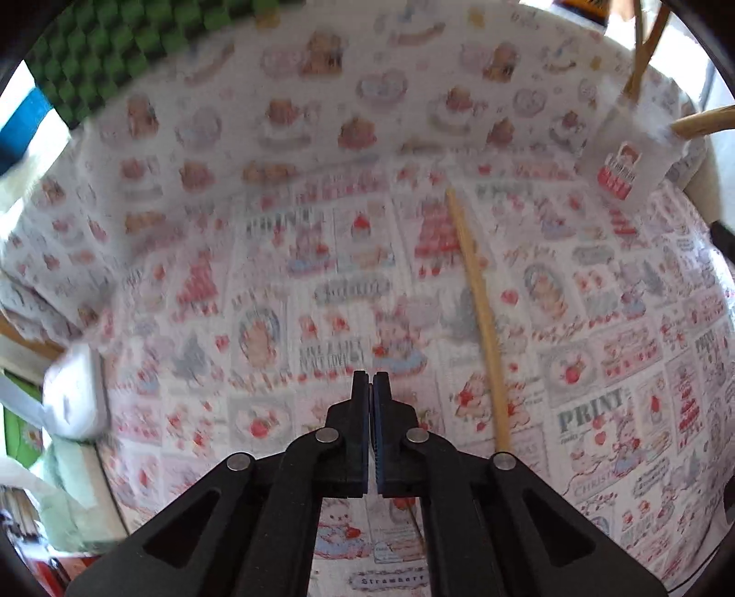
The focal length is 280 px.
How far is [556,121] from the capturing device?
0.588 feet

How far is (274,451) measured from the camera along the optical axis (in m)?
0.130

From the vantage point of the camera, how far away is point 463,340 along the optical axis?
14.3 cm

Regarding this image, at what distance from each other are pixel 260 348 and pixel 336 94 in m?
0.175

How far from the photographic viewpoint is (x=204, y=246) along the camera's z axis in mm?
198

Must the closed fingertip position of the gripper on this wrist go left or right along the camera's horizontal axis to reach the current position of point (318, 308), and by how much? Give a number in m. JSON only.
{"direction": "left", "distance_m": 0.027}

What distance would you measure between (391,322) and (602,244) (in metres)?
0.176

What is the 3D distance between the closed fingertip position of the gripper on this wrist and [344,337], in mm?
30

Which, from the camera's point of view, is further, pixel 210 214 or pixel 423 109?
pixel 210 214

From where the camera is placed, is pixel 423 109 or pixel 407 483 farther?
pixel 423 109

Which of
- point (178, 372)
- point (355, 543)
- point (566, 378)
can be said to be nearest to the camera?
point (355, 543)

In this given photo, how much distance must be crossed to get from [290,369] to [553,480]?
15.8 cm

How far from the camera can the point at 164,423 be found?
14.1 cm

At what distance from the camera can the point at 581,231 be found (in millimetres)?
161

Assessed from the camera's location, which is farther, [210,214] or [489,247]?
[210,214]

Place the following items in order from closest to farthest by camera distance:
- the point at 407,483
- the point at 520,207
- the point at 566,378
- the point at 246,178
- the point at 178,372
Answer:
the point at 407,483
the point at 566,378
the point at 178,372
the point at 520,207
the point at 246,178

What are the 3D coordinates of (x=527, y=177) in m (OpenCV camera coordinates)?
(0.134, -0.108, 0.189)

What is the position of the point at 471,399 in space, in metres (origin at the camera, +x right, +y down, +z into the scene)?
(0.053, 0.046, 0.129)

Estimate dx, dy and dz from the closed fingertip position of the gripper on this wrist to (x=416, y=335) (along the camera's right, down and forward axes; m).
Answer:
(0.027, -0.020, 0.017)

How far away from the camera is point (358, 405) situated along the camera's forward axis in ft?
0.316

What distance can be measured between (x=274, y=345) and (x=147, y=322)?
125mm

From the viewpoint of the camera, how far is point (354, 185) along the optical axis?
0.660 ft

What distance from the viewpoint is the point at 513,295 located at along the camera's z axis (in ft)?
0.489

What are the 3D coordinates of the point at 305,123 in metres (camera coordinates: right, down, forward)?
(-0.044, -0.133, 0.170)

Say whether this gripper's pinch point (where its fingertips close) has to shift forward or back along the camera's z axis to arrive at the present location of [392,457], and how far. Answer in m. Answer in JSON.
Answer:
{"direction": "back", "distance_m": 0.057}

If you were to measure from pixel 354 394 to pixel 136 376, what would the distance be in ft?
0.589

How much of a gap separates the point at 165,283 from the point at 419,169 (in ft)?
0.742
